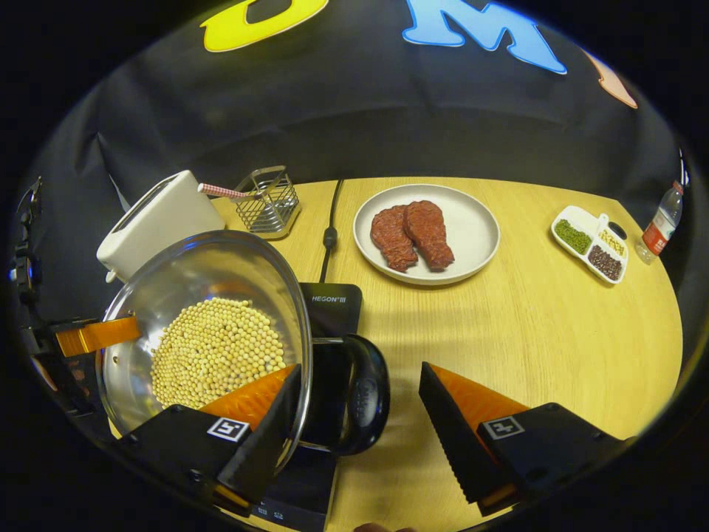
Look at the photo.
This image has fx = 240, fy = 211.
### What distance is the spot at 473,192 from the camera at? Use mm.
405 mm

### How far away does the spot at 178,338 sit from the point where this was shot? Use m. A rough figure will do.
0.20 m

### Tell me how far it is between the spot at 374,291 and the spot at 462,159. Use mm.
376 mm

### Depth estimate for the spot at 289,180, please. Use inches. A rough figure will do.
15 in

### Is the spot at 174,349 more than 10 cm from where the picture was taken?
Yes

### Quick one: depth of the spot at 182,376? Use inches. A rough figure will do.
7 in

